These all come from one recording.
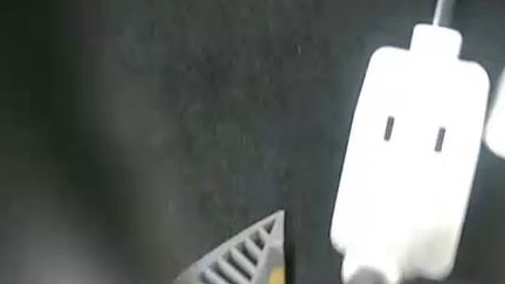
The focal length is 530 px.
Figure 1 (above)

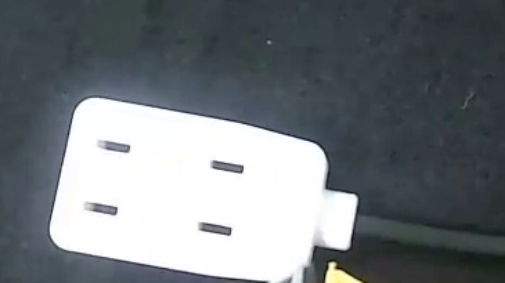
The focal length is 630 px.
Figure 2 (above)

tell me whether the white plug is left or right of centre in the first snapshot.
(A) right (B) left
(A) right
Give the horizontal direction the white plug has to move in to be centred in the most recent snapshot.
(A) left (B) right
(B) right
